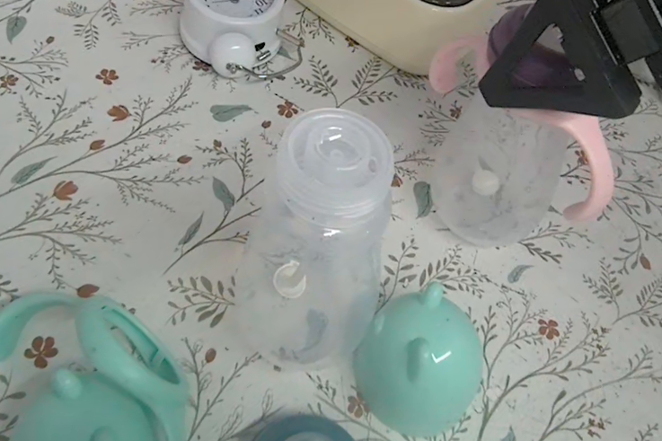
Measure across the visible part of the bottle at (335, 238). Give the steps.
Physical span ≈ 6.2 cm
Edges: (253, 226), (380, 245)
Span in pixels = √((380 - 253)² + (245 - 226)²) = 128 px
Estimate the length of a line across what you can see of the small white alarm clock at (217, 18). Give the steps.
Physical span ≈ 7.7 cm
Edges: (180, 18), (278, 18)
Span in pixels = 278 - 180 = 98 px
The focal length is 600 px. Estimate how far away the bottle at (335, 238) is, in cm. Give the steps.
Distance = focal length · physical span / span in pixels = 600 · 6.2 / 128 = 29.1 cm
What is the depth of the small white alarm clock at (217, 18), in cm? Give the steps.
Distance = focal length · physical span / span in pixels = 600 · 7.7 / 98 = 47.1 cm
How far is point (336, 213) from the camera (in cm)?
25.3
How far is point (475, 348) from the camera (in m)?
0.309
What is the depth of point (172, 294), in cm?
35.7
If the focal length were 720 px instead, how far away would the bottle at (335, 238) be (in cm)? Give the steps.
Distance = focal length · physical span / span in pixels = 720 · 6.2 / 128 = 34.9 cm
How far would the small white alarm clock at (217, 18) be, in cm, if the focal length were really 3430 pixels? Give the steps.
Distance = focal length · physical span / span in pixels = 3430 · 7.7 / 98 = 269.5 cm
